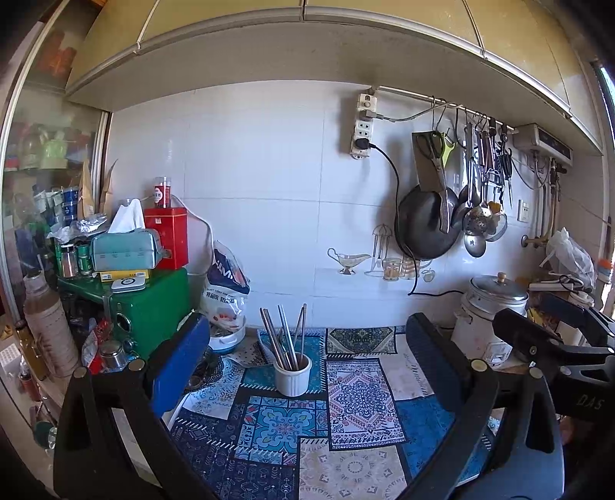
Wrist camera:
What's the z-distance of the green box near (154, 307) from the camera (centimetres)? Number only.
50.1
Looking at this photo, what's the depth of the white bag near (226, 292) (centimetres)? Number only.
63.5
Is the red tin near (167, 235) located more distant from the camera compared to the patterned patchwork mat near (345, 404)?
Yes.
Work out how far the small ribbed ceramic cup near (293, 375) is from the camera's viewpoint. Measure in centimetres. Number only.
49.0
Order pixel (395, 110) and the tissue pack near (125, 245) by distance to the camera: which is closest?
tissue pack near (125, 245)
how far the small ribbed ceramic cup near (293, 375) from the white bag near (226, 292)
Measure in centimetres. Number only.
29.6
